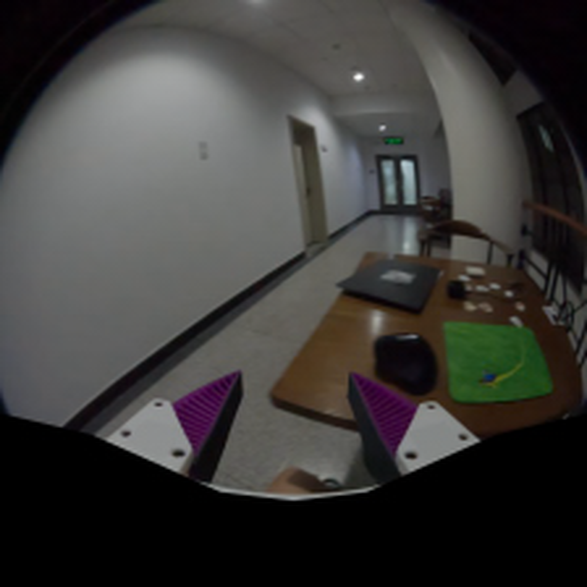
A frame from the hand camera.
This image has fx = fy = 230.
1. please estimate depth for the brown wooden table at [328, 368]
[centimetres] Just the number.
35
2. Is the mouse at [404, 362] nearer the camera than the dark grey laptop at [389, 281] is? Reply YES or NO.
YES
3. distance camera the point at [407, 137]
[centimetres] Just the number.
468
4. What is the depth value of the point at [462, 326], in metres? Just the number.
0.37
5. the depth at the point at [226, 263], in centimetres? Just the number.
201
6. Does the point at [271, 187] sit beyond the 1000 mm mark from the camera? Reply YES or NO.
YES
